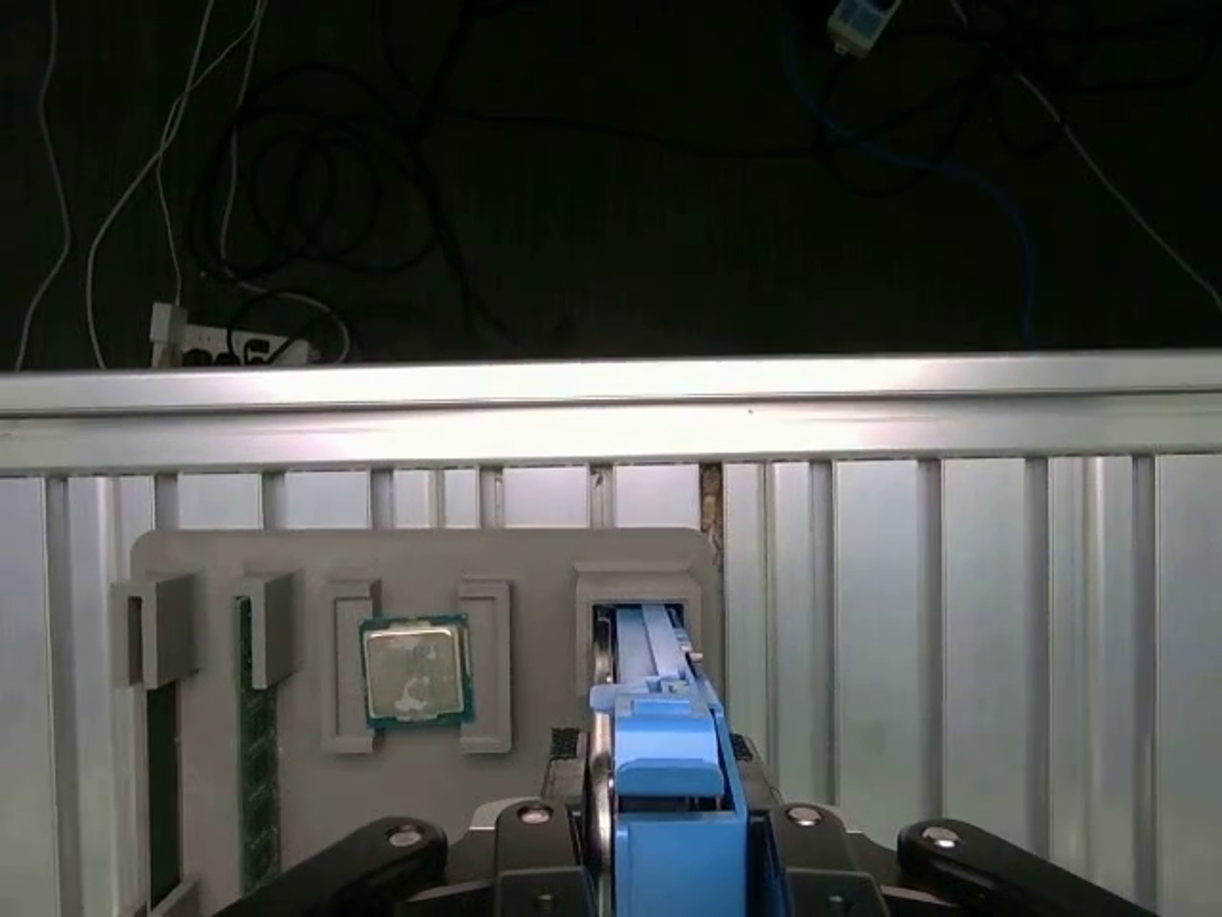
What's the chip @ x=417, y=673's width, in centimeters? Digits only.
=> 3.6
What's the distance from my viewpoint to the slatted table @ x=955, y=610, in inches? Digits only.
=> 10.9
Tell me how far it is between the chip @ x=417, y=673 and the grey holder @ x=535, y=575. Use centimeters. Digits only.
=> 5.2
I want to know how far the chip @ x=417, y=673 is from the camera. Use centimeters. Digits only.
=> 25.6
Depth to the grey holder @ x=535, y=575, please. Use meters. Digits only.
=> 0.268
